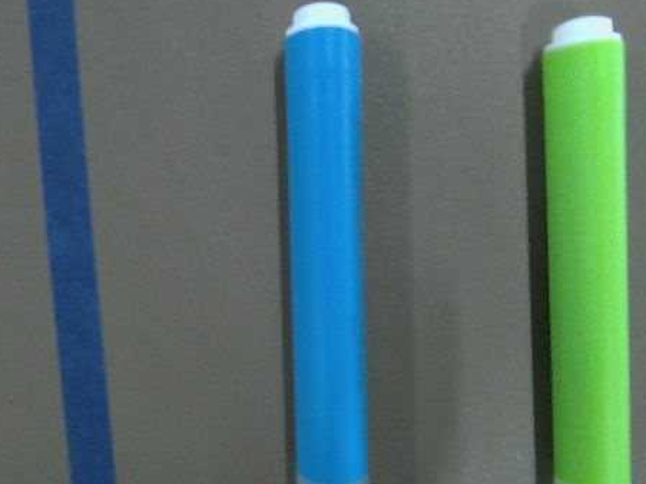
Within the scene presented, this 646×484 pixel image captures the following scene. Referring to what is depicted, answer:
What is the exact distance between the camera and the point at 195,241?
14.3 centimetres

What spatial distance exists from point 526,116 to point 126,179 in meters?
0.088

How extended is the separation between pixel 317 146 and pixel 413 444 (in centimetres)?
6.9

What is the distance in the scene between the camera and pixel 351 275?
134 mm

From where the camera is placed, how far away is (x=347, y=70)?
0.133 m

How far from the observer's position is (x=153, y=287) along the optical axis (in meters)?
0.143

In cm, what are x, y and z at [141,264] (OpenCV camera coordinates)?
(-4.0, 0.5, 14.2)

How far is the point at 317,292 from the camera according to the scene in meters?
0.132

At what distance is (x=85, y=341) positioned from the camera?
14.2 centimetres

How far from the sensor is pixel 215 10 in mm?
142

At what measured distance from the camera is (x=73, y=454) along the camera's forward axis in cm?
14.2

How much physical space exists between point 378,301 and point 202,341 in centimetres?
4.0

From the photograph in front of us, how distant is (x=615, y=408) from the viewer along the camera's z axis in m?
0.138

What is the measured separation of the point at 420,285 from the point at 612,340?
4.0 cm

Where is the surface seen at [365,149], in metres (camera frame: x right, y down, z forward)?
(0.009, -0.020, 0.145)

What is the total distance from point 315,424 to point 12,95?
0.312 feet

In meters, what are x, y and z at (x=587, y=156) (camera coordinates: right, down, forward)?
(0.053, -0.017, 0.136)
